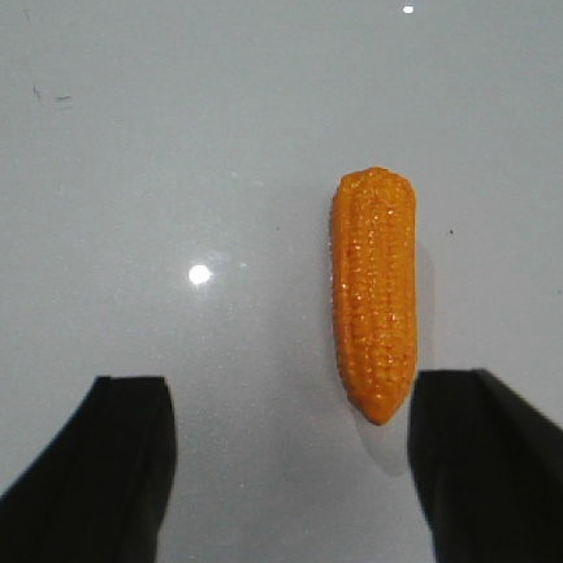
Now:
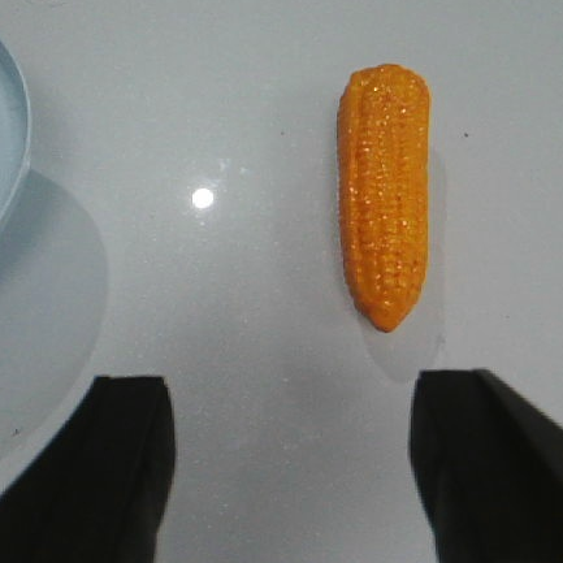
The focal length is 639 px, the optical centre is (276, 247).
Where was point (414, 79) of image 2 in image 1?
[400, 183]
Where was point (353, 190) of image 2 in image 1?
[344, 286]
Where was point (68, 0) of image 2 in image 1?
[78, 104]
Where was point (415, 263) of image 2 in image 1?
[405, 357]
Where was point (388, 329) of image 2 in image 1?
[380, 422]
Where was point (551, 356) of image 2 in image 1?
hidden
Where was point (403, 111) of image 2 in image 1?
[391, 212]
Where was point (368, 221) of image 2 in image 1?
[360, 316]
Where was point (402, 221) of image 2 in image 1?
[391, 316]
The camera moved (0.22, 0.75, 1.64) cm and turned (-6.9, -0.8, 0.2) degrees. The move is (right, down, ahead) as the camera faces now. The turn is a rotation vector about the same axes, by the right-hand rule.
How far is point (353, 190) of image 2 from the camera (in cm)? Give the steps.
Match in image 1: (344, 286)
Lens distortion: small
Corrected for the turn = (344, 286) rotated by (6.9, 0.8, -0.2) degrees = (353, 209)
Shift in y = 209 − 190 = 19 px
Pixels from centre = 209 − 247 = -38 px
Depth = (focal length × move down − pixels from centre × move ahead) ÷ shift = (639 × 0.75 − (-38) × 1.64) ÷ 19 = (479.25 − (-62.32)) ÷ 19 = 541.57 ÷ 19 = 28.5 cm
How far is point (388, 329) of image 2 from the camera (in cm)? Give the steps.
Match in image 1: (380, 422)
Lens distortion: small
Corrected for the turn = (380, 422) rotated by (6.9, 0.8, -0.2) degrees = (387, 341)
Shift in y = 341 − 329 = 12 px
Pixels from centre = 341 − 247 = 94 px
Depth = (focal length × move down − pixels from centre × move ahead) ÷ shift = (639 × 0.75 − 94 × 1.64) ÷ 12 = (479.25 − 154.16) ÷ 12 = 325.09 ÷ 12 = 27.1 cm
